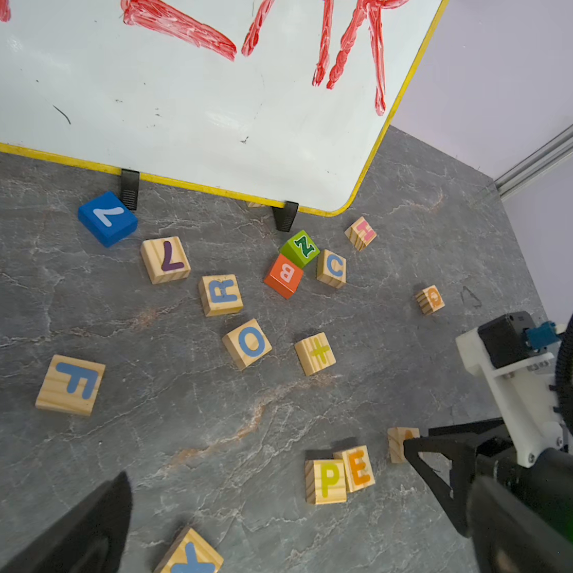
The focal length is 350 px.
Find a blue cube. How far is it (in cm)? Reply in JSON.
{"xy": [108, 219], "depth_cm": 26.7}
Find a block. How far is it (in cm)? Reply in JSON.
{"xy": [70, 387], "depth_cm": 21.7}
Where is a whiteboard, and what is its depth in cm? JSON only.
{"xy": [33, 78], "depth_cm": 22.8}
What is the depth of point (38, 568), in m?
0.066
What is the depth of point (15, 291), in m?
0.233
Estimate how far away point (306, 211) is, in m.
0.378
